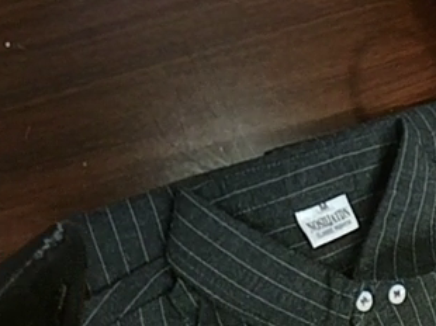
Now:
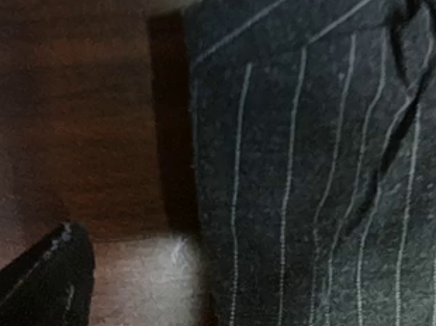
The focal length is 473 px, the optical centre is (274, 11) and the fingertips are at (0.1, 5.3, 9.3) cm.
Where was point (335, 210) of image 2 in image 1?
out of view
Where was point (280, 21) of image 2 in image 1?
[104, 312]
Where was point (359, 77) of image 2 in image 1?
out of view
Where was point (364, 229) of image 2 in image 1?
out of view
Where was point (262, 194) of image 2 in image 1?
out of view
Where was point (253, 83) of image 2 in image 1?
out of view
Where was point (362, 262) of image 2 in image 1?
out of view
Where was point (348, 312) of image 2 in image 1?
out of view
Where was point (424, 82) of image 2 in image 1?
[197, 313]
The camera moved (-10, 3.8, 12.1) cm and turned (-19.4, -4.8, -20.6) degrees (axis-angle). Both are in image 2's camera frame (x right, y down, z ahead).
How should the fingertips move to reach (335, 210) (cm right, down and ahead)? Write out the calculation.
Same point in image 1: out of view, so can't triangulate
Depth ≈ 11.2 cm
Right of the camera ≈ 1.5 cm
Down from the camera ≈ 5.0 cm
From the fingertips = (right, down, depth) − fingertips = (1.5, 5.0, 11.2) − (0.1, 5.3, 9.3) = (1.4, -0.3, 1.9) cm
Between the fingers? no
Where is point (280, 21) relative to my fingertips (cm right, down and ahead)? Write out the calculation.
Same point in image 1: (104, 312)
Lens distortion: too large to triangulate
Depth ≈ 10.9 cm
Right of the camera = (x − centre x) × depth / focal length = (280 − 274) × 10.9 / 473 = 0.1 cm
Down from the camera = (y − centre y) × depth / focal length = (21 − 11) × 10.9 / 473 = 0.2 cm
From the fingertips = (right, down, depth) − fingertips = (0.1, 0.2, 10.9) − (0.1, 5.3, 9.3) = (0.0, -5.1, 1.6) cm
Between the fingers? no
